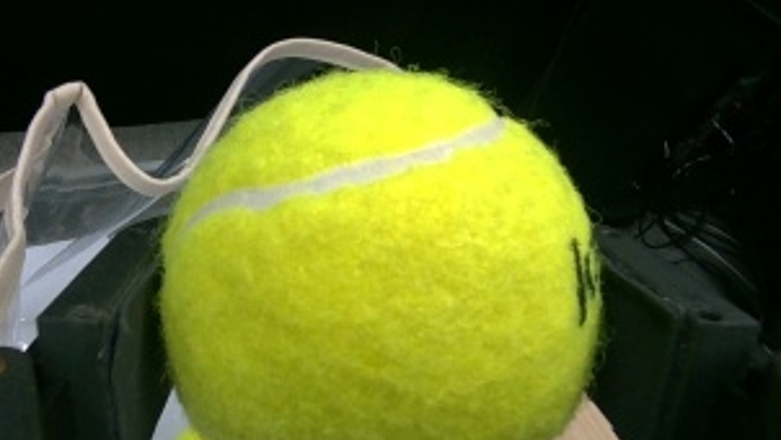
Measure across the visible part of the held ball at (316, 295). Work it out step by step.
Physical span ≈ 6.1 cm
Edges: (161, 295), (601, 295)
Span in pixels = 601 - 161 = 440 px
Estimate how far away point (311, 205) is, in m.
0.066
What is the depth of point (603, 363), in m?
0.085
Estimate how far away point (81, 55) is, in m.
1.177
